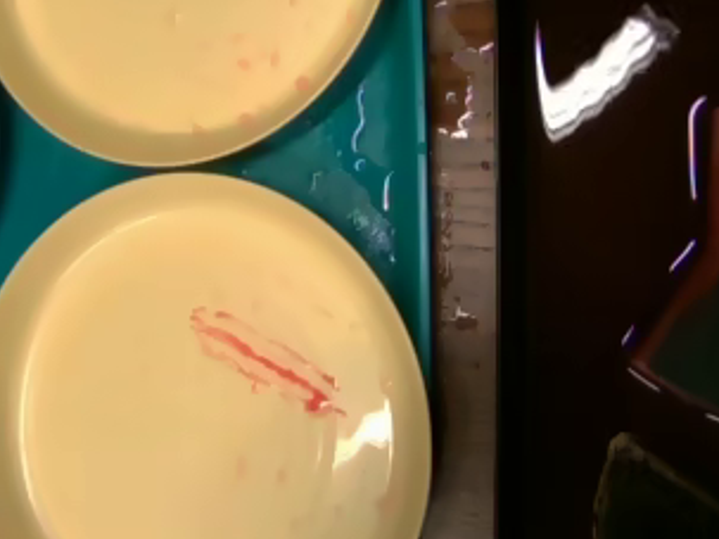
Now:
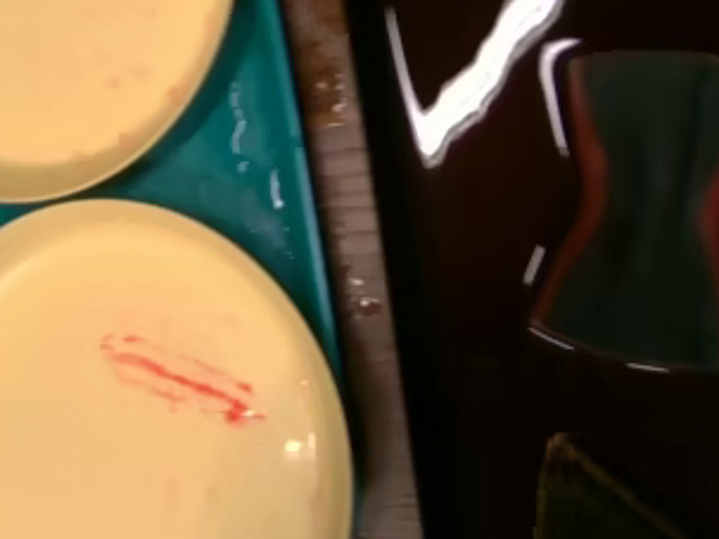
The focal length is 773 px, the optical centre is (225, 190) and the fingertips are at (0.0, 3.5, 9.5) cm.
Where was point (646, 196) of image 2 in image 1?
out of view
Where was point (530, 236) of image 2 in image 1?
[647, 274]
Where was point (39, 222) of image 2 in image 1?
[150, 187]
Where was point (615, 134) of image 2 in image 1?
out of view
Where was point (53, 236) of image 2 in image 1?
[161, 203]
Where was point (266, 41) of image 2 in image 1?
[407, 44]
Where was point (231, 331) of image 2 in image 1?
[323, 322]
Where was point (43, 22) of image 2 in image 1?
out of view
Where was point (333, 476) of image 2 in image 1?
[408, 479]
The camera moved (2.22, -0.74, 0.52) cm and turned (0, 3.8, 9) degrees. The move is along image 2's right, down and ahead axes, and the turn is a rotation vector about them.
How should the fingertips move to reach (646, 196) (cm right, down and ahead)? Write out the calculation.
Same point in image 1: out of view, so can't triangulate
Estimated depth: about 22.2 cm
Right of the camera = (x - centre x) * depth / focal length = (646 - 225) * 22.2 / 773 = 12.1 cm
Down from the camera = (y - centre y) * depth / focal length = (196 - 190) * 22.2 / 773 = 0.2 cm
From the fingertips = (right, down, depth) - fingertips = (12.1, 0.2, 22.2) - (0.0, 3.5, 9.5) = (12.1, -3.3, 12.7) cm
Between the fingers? no
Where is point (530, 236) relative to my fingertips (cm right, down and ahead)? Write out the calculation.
Same point in image 1: (647, 274)
Lens distortion: small
With the camera's turn undone = (647, 274) rotated by (0, -3.8, -9) degrees = (590, 210)
Shift in x = 590 - 530 = 60 px
Pixels from centre = 590 - 225 = 365 px
Depth = (focal length * move right - pixels from centre * move ahead) / shift = (773 * 2.22 - 365 * 0.52) / 60 = (1716.06 - 189.8) / 60 = 1526.26 / 60 = 25.4 cm
Right of the camera = (x - centre x) * depth / focal length = (530 - 225) * 25.4 / 773 = 10.0 cm
Down from the camera = (y - centre y) * depth / focal length = (236 - 190) * 25.4 / 773 = 1.5 cm
From the fingertips = (right, down, depth) - fingertips = (10.0, 1.5, 25.4) - (0.0, 3.5, 9.5) = (10.0, -2.0, 15.9) cm
Between the fingers? no
